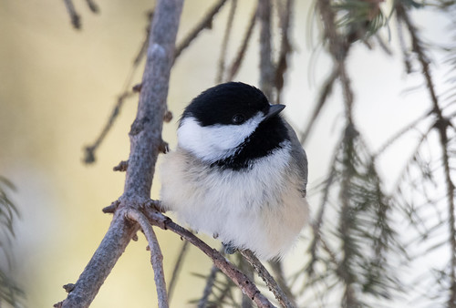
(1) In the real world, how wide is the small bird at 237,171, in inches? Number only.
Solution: 2.4
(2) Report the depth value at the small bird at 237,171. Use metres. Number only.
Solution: 0.367
